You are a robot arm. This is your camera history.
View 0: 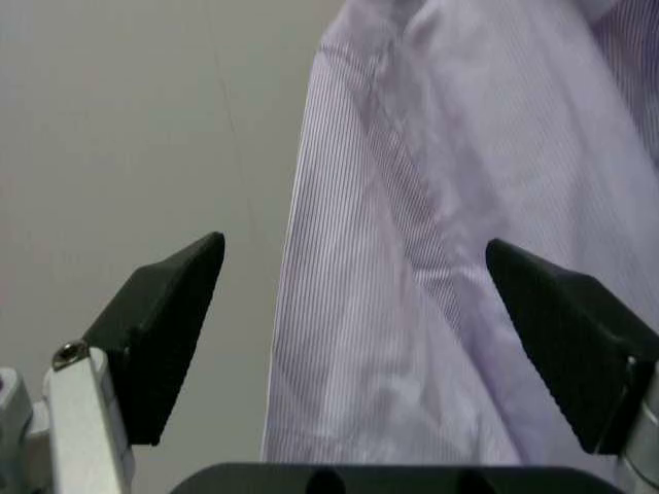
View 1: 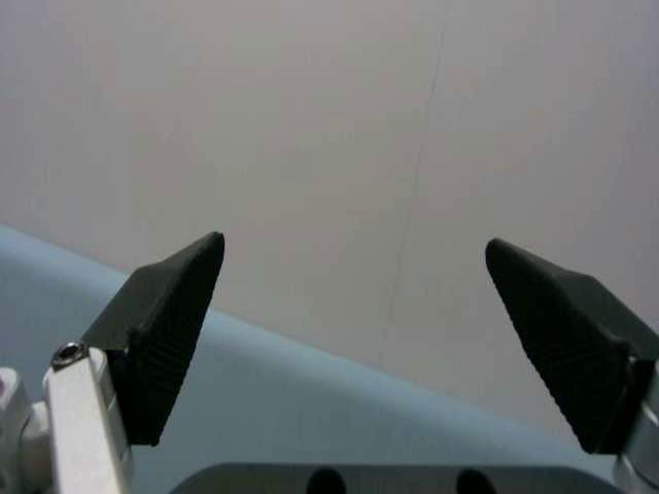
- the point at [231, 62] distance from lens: 79 centimeters.
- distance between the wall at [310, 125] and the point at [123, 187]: 44 centimeters.
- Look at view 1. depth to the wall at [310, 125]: 77 centimeters.
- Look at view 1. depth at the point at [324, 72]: 78 centimeters.
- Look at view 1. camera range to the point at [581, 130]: 76 centimeters.
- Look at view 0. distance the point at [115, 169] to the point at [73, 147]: 6 centimeters.
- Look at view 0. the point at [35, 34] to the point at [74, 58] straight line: 5 centimeters.
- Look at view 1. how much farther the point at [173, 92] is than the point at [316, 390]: 12 centimeters.
